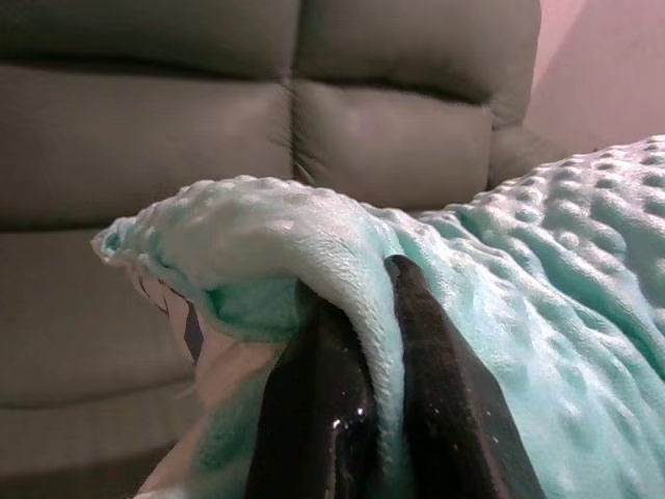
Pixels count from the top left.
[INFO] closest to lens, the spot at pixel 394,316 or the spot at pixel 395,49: The spot at pixel 394,316
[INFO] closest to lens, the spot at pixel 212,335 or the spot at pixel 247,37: The spot at pixel 212,335
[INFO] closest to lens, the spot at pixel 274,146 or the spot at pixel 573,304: The spot at pixel 573,304
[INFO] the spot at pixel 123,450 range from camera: 432 mm
